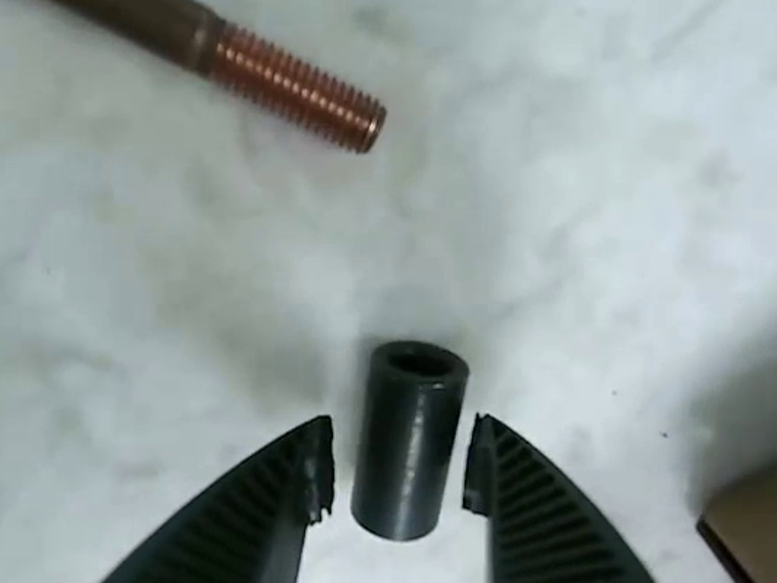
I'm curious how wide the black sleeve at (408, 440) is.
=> 1.7 cm
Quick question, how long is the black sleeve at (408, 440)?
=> 3.9 cm
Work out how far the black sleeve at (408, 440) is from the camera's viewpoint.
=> 12.1 cm
